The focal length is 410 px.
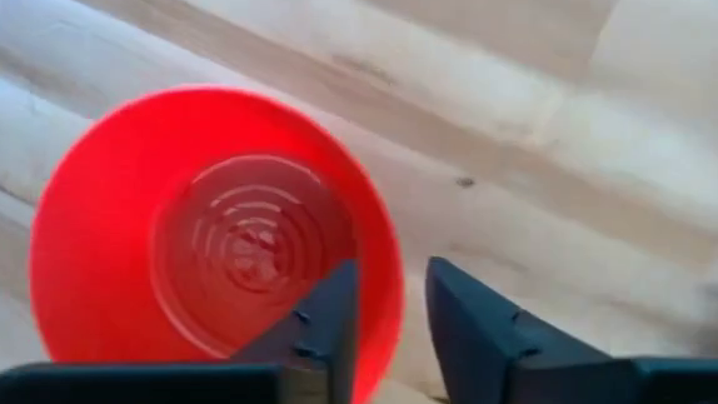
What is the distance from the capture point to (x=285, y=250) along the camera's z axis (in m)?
0.154

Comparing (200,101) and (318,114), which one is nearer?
(200,101)

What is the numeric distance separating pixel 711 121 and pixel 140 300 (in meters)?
0.209

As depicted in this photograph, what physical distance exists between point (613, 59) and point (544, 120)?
0.100 ft

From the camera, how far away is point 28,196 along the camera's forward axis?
0.174 m

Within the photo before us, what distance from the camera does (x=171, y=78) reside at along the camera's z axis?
0.163 metres

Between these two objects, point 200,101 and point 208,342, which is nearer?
point 200,101

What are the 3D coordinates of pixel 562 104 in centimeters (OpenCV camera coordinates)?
(7.2, -3.5, 14.4)

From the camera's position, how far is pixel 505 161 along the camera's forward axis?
0.484 ft

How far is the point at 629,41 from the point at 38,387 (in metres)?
0.176

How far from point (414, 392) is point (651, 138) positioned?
0.126m

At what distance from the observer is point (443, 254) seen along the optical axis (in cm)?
15.3

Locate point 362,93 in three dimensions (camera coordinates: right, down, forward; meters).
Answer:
(0.001, -0.041, 0.153)

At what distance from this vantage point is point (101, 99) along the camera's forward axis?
0.167 m

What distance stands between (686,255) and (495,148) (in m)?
0.076

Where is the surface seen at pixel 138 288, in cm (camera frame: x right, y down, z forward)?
(-8.0, 3.1, 14.6)

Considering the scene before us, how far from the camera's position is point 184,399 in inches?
1.37

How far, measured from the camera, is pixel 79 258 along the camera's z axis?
5.17 inches

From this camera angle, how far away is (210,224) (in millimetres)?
153

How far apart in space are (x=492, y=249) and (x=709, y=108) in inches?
3.41
